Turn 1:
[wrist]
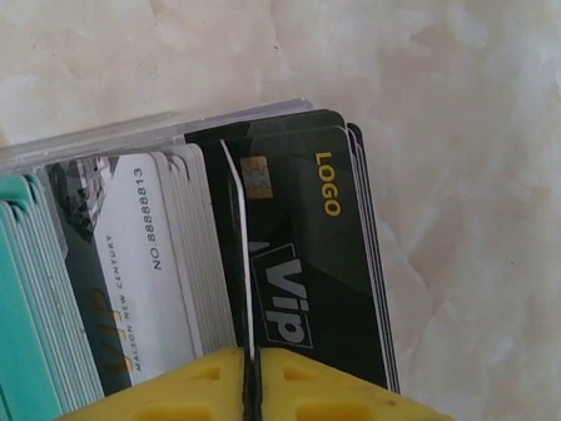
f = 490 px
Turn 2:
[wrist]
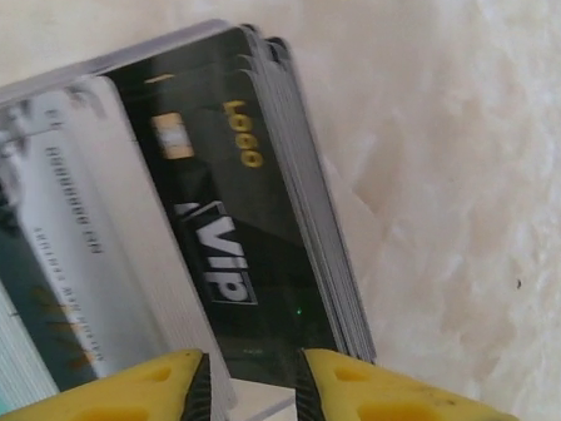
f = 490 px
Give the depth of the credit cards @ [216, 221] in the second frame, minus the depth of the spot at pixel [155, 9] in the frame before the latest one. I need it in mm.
-43 millimetres
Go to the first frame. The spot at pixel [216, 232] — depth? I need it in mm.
roughly 116 millimetres
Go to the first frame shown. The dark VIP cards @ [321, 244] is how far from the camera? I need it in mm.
roughly 120 millimetres
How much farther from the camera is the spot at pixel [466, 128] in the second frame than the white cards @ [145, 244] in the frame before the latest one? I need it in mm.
130 millimetres
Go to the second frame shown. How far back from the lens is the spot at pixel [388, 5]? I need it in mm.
roughly 211 millimetres
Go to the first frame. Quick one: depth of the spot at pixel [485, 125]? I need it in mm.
roughly 228 millimetres
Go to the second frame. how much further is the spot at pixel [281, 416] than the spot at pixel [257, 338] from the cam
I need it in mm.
roughly 85 millimetres
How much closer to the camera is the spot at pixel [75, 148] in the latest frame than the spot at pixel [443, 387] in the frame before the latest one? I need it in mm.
147 millimetres
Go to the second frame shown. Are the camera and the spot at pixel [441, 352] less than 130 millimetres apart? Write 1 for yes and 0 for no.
0
